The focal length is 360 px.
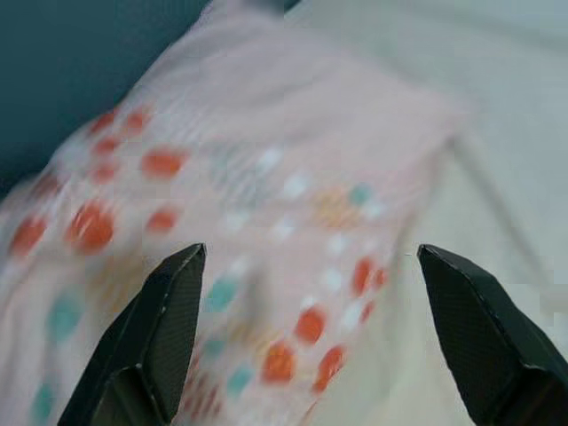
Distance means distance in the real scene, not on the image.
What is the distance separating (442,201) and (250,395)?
13.79 inches

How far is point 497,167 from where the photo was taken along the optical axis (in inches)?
19.79

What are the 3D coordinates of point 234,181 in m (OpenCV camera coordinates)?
(-0.044, -0.023, 0.311)

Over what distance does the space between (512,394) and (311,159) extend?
29.5 centimetres

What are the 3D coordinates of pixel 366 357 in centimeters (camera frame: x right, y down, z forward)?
(8.1, 14.8, 35.7)

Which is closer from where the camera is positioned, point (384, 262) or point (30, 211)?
point (30, 211)

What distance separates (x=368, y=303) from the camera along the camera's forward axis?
32.3 cm

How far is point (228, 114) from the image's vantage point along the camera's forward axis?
1.166ft

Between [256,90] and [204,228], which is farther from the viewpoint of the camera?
[256,90]

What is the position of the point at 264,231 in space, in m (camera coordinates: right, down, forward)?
(-0.017, 0.019, 0.297)

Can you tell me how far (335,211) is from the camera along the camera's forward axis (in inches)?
13.16

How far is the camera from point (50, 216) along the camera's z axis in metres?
0.241

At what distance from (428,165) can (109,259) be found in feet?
1.165

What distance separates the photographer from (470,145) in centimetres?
52.8

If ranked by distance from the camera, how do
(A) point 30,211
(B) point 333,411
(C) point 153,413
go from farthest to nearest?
(B) point 333,411 → (A) point 30,211 → (C) point 153,413

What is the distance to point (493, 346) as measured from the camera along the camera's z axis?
0.244ft

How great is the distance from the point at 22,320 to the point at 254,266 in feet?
0.514

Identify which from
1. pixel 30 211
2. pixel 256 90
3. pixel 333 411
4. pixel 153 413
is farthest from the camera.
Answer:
pixel 256 90

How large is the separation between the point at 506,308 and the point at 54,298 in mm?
257

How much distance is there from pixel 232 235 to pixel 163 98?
0.523 feet

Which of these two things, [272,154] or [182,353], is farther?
[272,154]

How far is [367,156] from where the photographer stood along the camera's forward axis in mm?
381

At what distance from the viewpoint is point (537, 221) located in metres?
0.451
